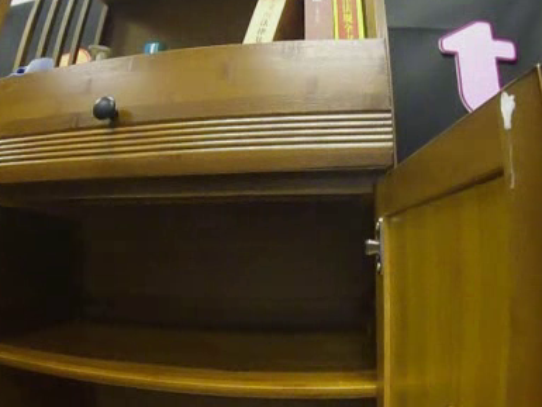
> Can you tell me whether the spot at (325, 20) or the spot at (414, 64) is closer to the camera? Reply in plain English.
Looking at the spot at (325, 20) and the spot at (414, 64), the camera sits closer to the spot at (325, 20).
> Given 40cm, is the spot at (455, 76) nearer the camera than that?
nope
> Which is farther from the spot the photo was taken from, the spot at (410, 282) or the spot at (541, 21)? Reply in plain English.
Of the two, the spot at (410, 282) and the spot at (541, 21), the farther is the spot at (541, 21).
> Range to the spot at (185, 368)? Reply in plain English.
From the viewpoint of this photo, the spot at (185, 368) is 51.3cm away.
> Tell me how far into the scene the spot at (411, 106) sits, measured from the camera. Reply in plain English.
Seen from the camera, the spot at (411, 106) lies at a depth of 99.6cm.
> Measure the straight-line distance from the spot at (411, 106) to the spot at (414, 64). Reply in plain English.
distance from the spot at (411, 106) to the spot at (414, 64) is roughly 13.3cm
